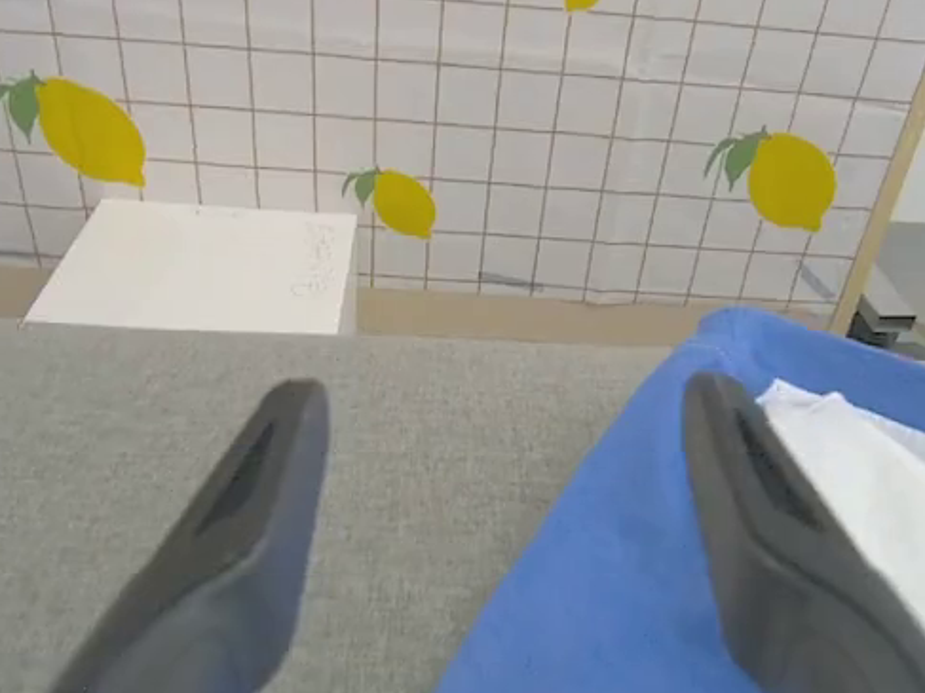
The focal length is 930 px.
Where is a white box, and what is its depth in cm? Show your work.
Pixel: (198, 266)
Opposite edges: (62, 260), (352, 273)
Size in pixels = √((352 - 62)² + (273 - 260)²) = 290 px
Physical size ≈ 22.8 cm
Depth = focal length · physical size / size in pixels = 930 · 22.8 / 290 = 73.1 cm
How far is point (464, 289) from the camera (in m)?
0.861
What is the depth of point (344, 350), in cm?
31.3
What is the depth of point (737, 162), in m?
0.793
